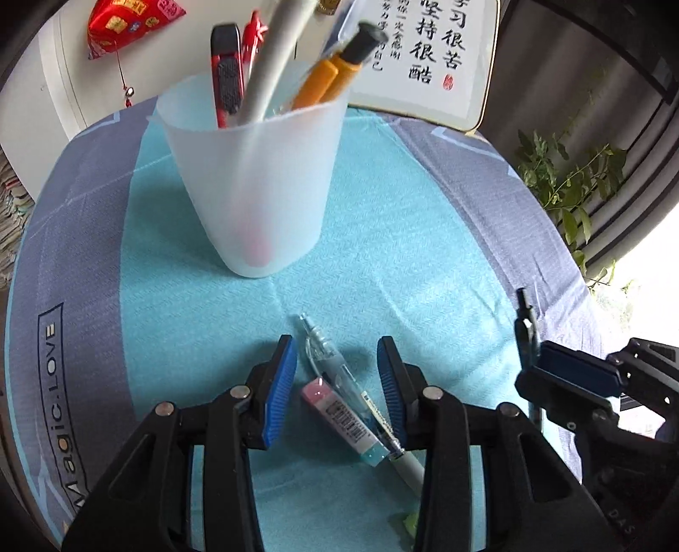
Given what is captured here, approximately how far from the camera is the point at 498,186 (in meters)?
0.228

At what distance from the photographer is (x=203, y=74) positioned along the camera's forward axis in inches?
3.03

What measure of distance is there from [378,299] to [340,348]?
0.036 meters

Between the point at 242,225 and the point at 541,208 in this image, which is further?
the point at 541,208

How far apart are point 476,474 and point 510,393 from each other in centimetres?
5.6

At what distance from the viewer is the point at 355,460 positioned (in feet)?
0.346

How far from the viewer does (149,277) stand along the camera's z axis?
0.129 m

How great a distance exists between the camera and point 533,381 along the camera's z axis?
86 millimetres

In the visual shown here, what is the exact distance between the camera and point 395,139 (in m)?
0.226

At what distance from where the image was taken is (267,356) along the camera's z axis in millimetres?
124

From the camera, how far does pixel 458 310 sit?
0.153 meters

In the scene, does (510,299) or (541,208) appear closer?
(510,299)

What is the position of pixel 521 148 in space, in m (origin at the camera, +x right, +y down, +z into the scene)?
(0.387, -0.276, 0.408)

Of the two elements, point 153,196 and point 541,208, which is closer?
point 153,196

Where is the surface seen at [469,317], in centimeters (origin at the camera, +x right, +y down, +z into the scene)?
(8.3, 2.6, 15.2)

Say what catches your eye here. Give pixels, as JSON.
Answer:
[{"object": "clear pen", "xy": [339, 374]}]

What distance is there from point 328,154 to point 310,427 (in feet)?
0.404

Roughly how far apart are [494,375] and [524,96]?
0.783 m
